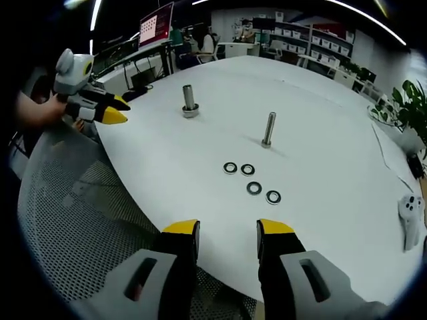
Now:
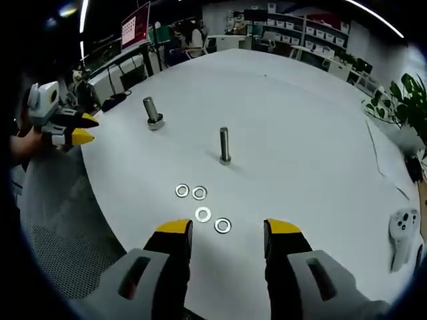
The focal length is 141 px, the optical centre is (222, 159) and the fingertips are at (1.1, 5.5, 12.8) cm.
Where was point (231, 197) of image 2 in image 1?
[276, 173]
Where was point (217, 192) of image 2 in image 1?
[264, 169]
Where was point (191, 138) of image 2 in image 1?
[229, 126]
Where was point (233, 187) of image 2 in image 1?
[276, 166]
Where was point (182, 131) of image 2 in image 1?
[219, 119]
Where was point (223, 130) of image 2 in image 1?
[273, 114]
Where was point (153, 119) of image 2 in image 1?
[189, 106]
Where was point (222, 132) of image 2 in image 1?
[272, 116]
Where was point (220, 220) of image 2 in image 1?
[271, 193]
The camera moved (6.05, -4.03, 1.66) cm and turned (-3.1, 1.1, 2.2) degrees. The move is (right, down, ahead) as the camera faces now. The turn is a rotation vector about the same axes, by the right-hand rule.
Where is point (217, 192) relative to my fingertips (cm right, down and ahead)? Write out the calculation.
Same point in image 1: (264, 169)
Lens distortion: small
With the camera's turn undone = (264, 169) rotated by (3.1, -1.1, -2.2) degrees = (261, 160)
Shift in x = 261 − 217 = 44 px
Pixels from centre = 261 − 222 = 39 px
Depth = (focal length × move right − pixels from centre × move ahead) / shift = (141 × 6.05 − 39 × 1.66) / 44 = (853.05 − 64.74) / 44 = 788.31 / 44 = 17.9 cm
Right of the camera = (x − centre x) × depth / focal length = (217 − 222) × 17.9 / 141 = -0.6 cm
Down from the camera = (y − centre y) × depth / focal length = (192 − 159) × 17.9 / 141 = 4.2 cm
Offset = (right, down, depth) − fingertips = (-0.6, 4.2, 17.9) − (1.1, 5.5, 12.8) = (-1.7, -1.3, 5.1) cm
Would the fingertips close on that exact spot? no
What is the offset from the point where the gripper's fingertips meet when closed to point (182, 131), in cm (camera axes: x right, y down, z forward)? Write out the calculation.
Same point in image 1: (219, 119)
Lens distortion: small
With the camera's turn undone = (219, 119) rotated by (3.1, -1.1, -2.2) degrees = (215, 111)
Shift in x = 215 − 182 = 33 px
Pixels from centre = 215 − 222 = -7 px
Depth = (focal length × move right − pixels from centre × move ahead) / shift = (141 × 6.05 − (-7) × 1.66) / 33 = (853.05 − (-11.62)) / 33 = 864.67 / 33 = 26.2 cm
Right of the camera ≈ -7.8 cm
Down from the camera ≈ -5.5 cm
Offset = (right, down, depth) − fingertips = (-7.8, -5.5, 26.2) − (1.1, 5.5, 12.8) = (-8.9, -11.0, 13.4) cm
Would the fingertips close on that exact spot? no
